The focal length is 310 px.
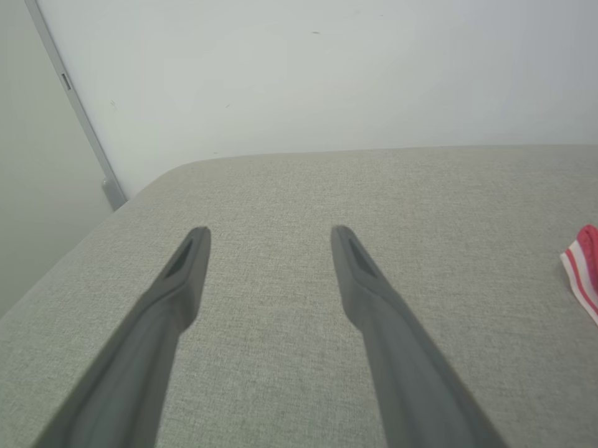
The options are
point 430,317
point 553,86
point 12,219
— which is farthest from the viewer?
point 12,219

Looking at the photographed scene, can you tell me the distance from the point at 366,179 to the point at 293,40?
0.367 metres

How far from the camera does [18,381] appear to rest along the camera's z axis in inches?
8.60

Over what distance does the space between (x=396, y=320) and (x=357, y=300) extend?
13 millimetres

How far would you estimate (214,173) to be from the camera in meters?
0.481

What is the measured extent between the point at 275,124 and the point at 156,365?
0.668 m

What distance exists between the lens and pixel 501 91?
0.563 meters

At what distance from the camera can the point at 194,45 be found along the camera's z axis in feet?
2.003

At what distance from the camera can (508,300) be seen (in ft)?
0.722

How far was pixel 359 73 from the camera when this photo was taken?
59.0cm

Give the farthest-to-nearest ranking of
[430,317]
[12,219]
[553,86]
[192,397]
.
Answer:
[12,219] > [553,86] > [430,317] > [192,397]

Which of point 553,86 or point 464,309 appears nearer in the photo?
point 464,309

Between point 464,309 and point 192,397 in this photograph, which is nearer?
point 192,397

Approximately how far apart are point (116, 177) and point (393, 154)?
2.658 ft

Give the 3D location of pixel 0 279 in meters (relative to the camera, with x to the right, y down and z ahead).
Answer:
(-0.618, 0.117, 0.579)

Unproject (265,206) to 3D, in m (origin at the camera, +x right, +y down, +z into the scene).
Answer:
(-0.039, -0.021, 0.357)

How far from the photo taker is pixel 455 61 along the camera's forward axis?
54.8 centimetres

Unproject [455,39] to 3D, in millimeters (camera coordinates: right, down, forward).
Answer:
(275, -325, 528)

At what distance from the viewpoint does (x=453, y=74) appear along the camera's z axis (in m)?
0.561

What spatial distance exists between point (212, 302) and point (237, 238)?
0.081 m

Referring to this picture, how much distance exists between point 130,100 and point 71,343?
666 mm

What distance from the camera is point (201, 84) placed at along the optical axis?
25.93 inches

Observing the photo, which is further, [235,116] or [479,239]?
[235,116]
